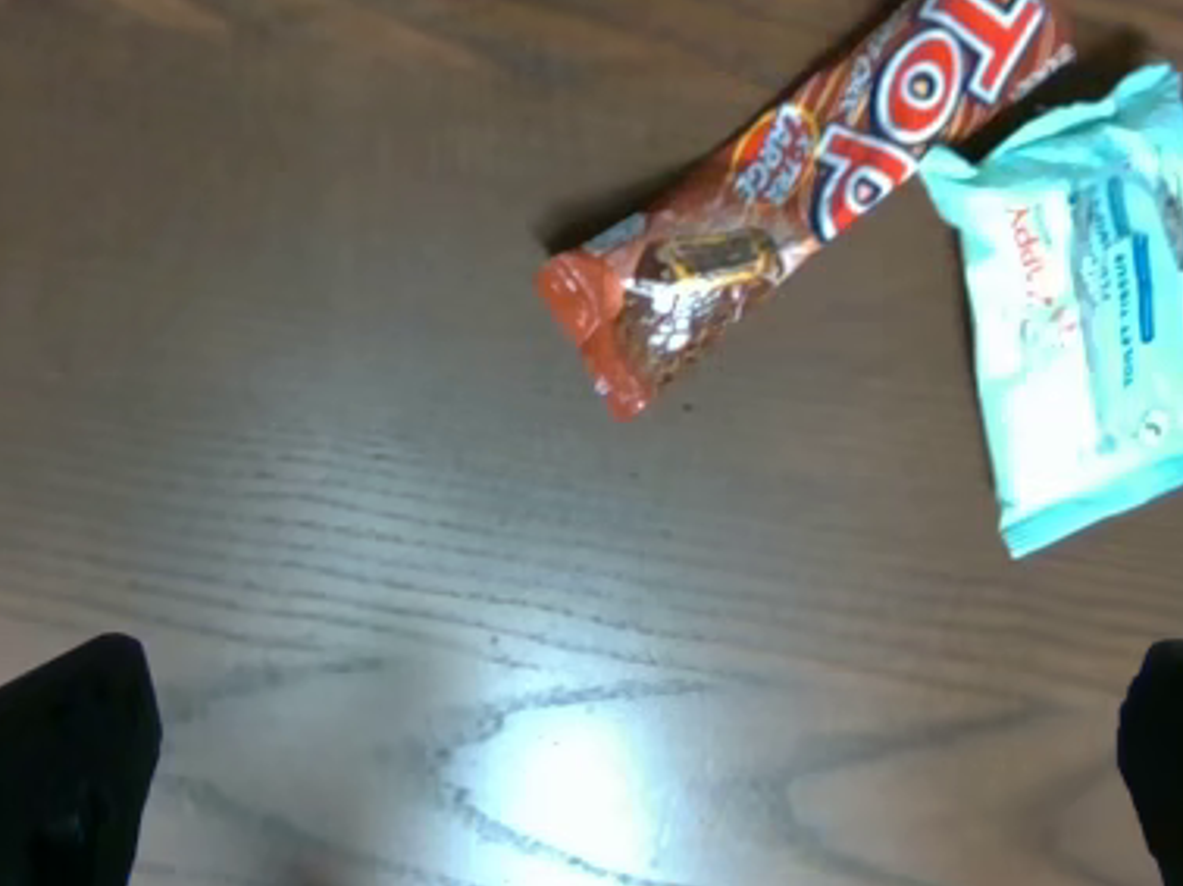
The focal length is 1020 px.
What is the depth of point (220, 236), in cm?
29.2
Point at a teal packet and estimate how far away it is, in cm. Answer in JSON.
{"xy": [1081, 208], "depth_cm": 27.9}
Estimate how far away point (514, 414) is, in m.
0.307
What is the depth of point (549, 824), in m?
0.327
